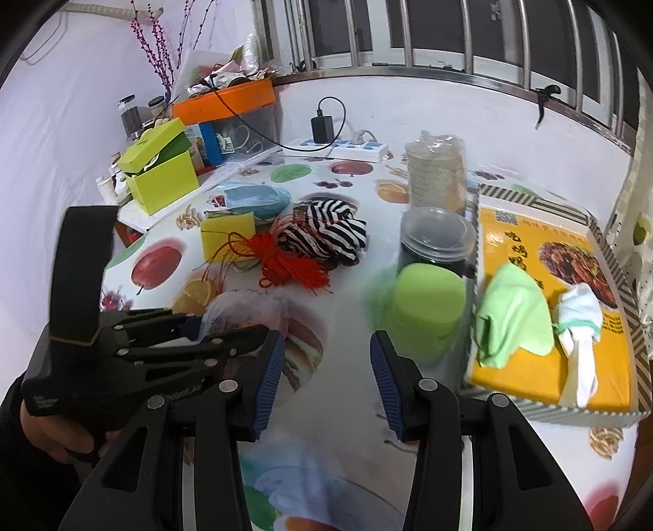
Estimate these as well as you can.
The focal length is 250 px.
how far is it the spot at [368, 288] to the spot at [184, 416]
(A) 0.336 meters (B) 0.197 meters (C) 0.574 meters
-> (B)
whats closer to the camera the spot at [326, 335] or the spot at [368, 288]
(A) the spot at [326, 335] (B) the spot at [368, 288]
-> (A)
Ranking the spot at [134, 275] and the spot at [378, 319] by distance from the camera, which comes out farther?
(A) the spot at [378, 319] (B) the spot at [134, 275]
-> (B)
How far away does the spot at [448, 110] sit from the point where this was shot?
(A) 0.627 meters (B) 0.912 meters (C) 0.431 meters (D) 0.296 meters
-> (C)
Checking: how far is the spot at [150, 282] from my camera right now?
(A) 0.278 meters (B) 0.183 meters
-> (A)
